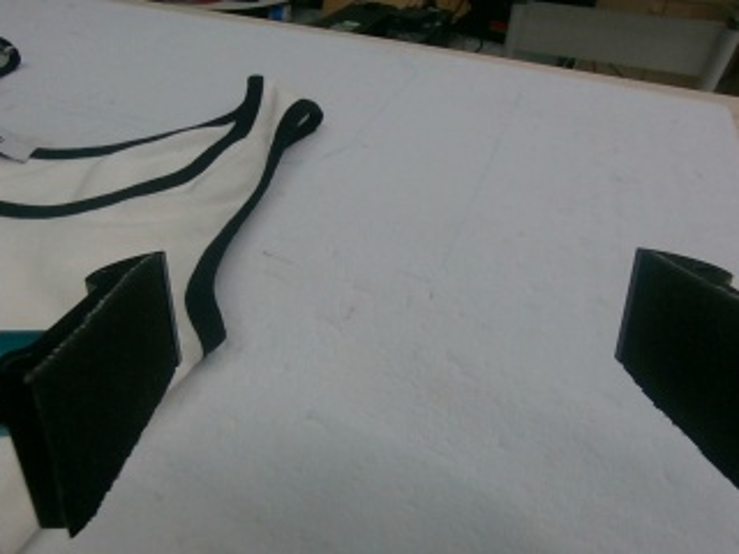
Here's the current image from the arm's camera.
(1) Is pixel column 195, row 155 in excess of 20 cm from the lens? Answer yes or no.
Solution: yes
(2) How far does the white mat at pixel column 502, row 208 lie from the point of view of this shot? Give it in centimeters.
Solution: 22.6 cm
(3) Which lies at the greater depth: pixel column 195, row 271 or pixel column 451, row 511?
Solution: pixel column 195, row 271
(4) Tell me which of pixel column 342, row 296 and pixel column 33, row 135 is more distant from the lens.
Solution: pixel column 33, row 135
